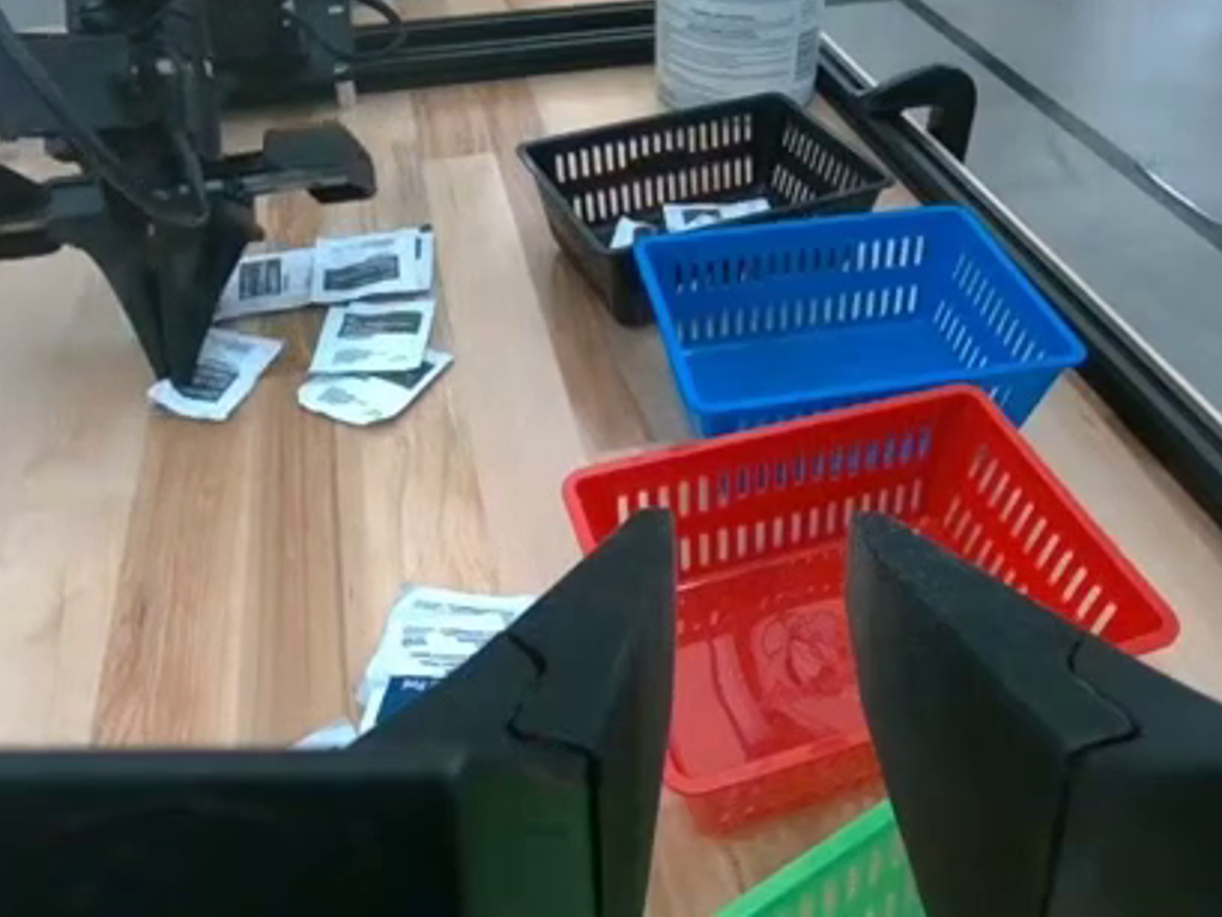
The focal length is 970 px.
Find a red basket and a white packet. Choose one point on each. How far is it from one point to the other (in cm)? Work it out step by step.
Red basket: pixel (918, 458), depth ~ 34.8 cm
White packet: pixel (234, 359), depth ~ 43.3 cm
Gap in the image plane ~ 28.7 cm
Depth gap = 43.3 - 34.8 = 8.5 cm
Total distance = sqrt(gap in the image plane**2 + depth gap**2) = sqrt(28.7**2 + 8.5**2) = 29.9 cm
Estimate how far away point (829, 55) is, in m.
0.670
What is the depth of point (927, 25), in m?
2.915
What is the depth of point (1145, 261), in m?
1.967
